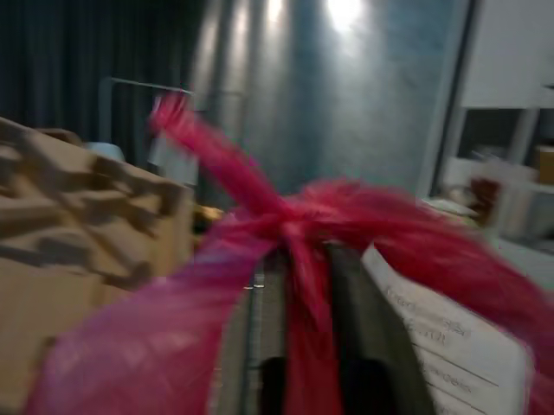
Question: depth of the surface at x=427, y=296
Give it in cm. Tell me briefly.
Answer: It's roughly 11.1cm from the lens.

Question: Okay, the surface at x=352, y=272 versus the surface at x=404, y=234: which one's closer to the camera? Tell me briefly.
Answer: The surface at x=352, y=272 is closer.

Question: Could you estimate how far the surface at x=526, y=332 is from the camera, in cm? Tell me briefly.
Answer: About 11.0cm from the camera.

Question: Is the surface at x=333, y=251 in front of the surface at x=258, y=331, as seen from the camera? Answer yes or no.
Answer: no

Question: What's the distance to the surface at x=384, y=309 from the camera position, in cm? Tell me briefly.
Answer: Maybe 7.3cm.

